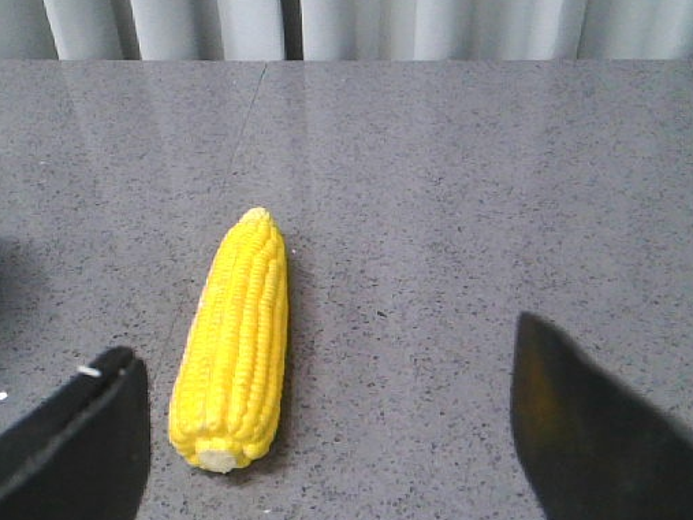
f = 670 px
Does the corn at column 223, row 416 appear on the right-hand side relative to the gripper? No
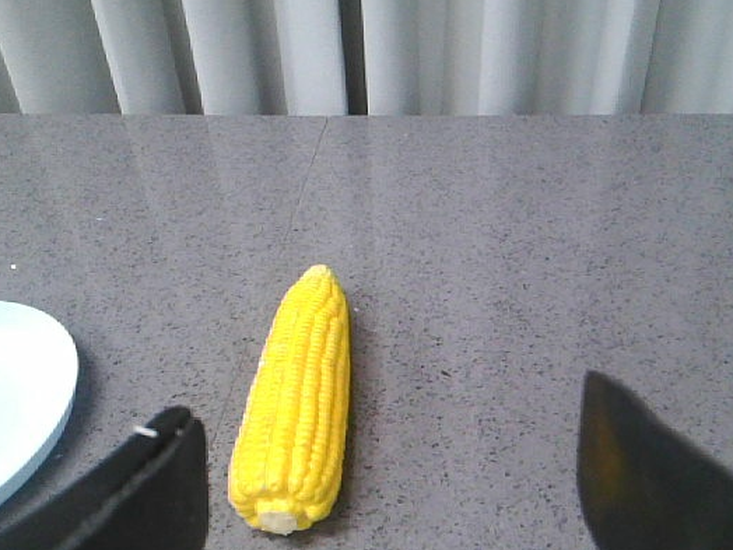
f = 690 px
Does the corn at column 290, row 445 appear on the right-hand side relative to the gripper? No
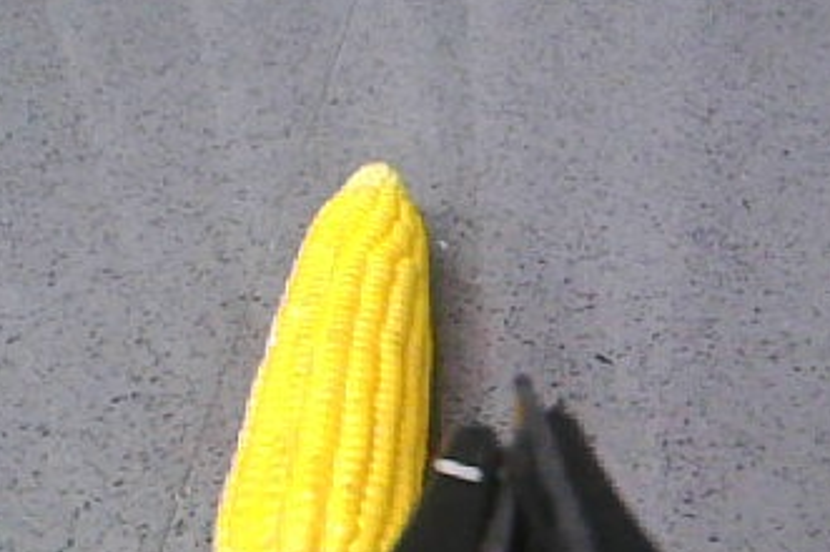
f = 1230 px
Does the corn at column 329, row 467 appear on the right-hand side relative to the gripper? No
